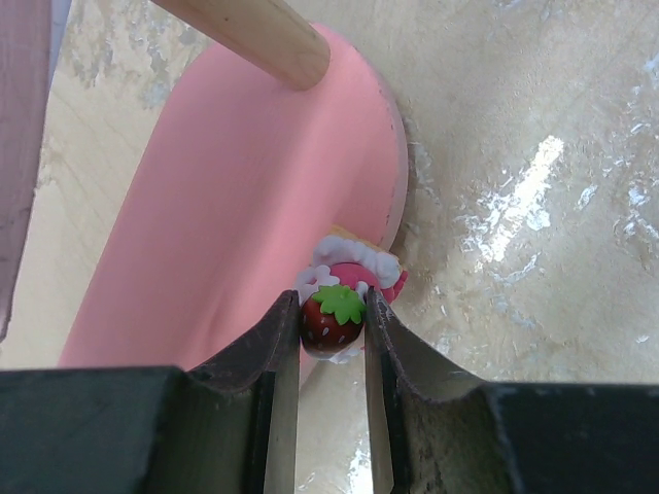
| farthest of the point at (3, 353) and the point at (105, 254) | the point at (3, 353) |
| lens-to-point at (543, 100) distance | 187 millimeters |
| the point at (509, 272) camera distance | 195 millimeters |
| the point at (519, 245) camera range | 193 millimeters |
